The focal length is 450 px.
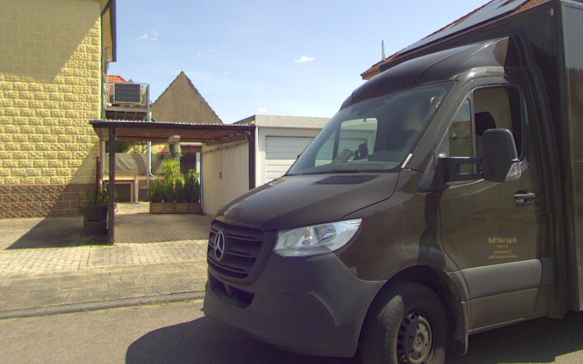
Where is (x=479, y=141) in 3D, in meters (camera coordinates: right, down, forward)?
(1.55, -0.33, 3.76)

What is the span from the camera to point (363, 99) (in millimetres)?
4515

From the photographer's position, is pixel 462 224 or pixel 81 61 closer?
pixel 462 224

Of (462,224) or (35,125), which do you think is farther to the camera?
(35,125)

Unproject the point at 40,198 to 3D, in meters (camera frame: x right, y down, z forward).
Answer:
(-7.30, 0.44, 12.63)

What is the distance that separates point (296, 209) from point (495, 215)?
1.49m

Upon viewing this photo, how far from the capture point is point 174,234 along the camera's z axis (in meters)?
9.41

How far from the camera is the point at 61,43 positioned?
12.7 meters

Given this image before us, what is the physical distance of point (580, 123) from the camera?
150 inches

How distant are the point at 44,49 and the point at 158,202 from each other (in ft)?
18.1

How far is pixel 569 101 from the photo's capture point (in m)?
3.71

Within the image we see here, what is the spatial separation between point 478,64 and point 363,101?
1231 millimetres

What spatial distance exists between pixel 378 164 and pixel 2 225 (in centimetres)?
1051

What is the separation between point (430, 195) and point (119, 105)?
56.5 feet

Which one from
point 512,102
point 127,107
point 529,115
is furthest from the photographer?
point 127,107

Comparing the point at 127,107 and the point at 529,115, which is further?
the point at 127,107

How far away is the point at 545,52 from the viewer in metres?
3.87

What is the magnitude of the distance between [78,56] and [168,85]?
14312mm

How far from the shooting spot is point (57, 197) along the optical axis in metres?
12.8

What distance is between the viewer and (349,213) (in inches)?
117

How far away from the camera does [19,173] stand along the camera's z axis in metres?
12.4

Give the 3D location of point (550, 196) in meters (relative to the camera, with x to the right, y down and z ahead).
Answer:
(2.10, 0.11, 3.75)

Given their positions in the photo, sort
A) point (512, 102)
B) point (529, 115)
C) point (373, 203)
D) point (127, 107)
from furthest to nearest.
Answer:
point (127, 107) > point (512, 102) > point (529, 115) > point (373, 203)
